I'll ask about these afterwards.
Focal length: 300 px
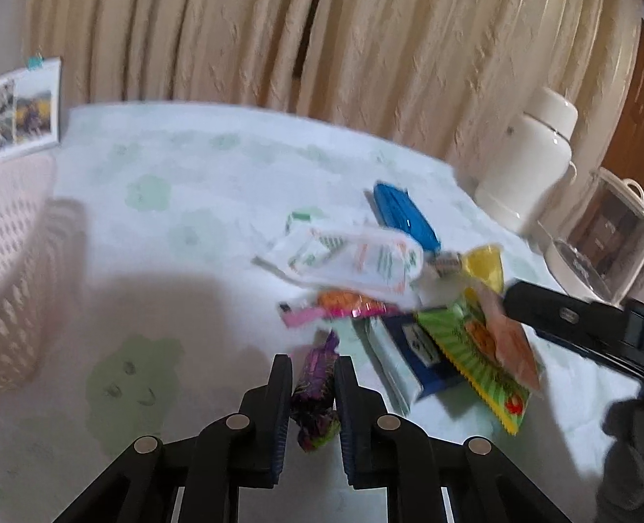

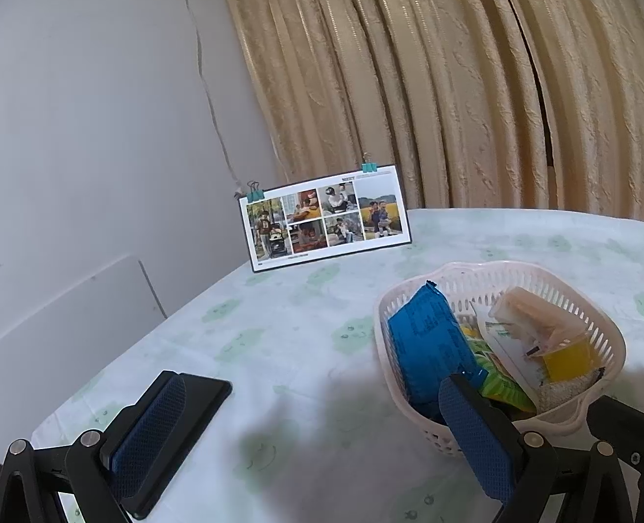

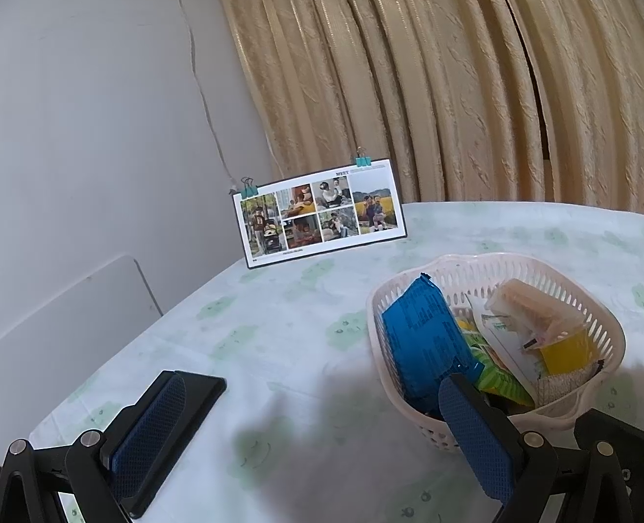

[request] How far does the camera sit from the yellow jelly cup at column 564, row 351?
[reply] The distance from the camera to the yellow jelly cup at column 564, row 351 is 13.6 cm.
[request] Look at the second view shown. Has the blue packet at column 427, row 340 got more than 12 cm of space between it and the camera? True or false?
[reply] True
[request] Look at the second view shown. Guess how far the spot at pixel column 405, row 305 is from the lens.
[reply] The photo places the spot at pixel column 405, row 305 at a depth of 21.9 cm.
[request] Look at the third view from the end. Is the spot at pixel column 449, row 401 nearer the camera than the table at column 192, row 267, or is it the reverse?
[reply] Measured from the camera, the closer of the spot at pixel column 449, row 401 and the table at column 192, row 267 is the spot at pixel column 449, row 401.
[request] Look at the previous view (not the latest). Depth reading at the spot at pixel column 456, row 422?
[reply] The estimated depth of the spot at pixel column 456, row 422 from the camera is 8.2 cm.
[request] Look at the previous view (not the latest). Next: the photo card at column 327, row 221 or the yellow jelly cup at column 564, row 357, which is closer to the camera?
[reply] Depth-wise, of the photo card at column 327, row 221 and the yellow jelly cup at column 564, row 357, the nearer is the yellow jelly cup.
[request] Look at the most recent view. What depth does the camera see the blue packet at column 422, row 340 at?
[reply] From the lens, the blue packet at column 422, row 340 is about 17.6 cm away.
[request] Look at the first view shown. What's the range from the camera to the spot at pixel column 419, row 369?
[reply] Along the camera's viewing axis, the spot at pixel column 419, row 369 is 14.9 cm out.
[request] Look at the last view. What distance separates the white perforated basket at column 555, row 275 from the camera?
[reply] The white perforated basket at column 555, row 275 appears at a camera distance of 19.0 cm.
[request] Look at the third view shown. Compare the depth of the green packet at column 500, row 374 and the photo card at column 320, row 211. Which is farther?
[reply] Of the green packet at column 500, row 374 and the photo card at column 320, row 211, the one with the larger depth is the photo card.
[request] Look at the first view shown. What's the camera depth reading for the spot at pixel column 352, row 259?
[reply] The camera depth at the spot at pixel column 352, row 259 is 20.0 cm.
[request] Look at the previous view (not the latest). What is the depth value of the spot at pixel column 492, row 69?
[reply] The camera sees the spot at pixel column 492, row 69 at a depth of 64.8 cm.
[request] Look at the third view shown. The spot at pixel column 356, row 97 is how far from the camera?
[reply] The z-distance from the camera to the spot at pixel column 356, row 97 is 90.5 cm.
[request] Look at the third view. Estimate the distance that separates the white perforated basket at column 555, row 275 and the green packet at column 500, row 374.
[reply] The real-world distance between the white perforated basket at column 555, row 275 and the green packet at column 500, row 374 is approximately 10.6 cm.
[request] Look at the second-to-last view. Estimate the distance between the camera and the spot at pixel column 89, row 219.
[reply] Seen from the camera, the spot at pixel column 89, row 219 lies at a depth of 65.2 cm.
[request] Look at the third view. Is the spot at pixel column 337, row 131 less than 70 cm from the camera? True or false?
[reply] False
